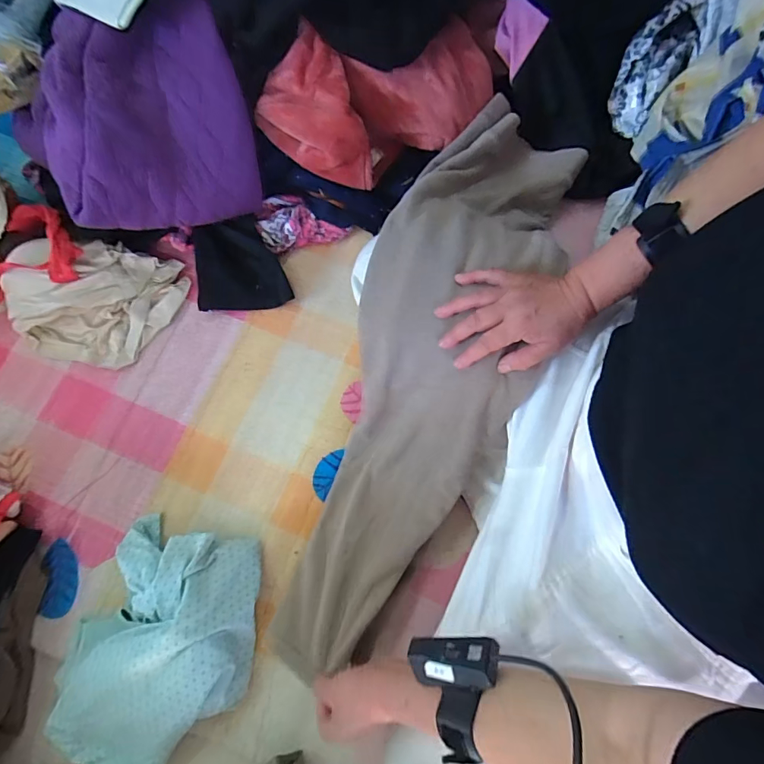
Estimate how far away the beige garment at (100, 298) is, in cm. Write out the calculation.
Edges: (0, 285), (190, 285)
True size ~ 26.5 cm
Apparent size = 190 - 0 = 190 px
Focal length ~ 440 px
Distance = focal length * true size / apparent size = 440 * 26.5 / 190 = 61.4 cm
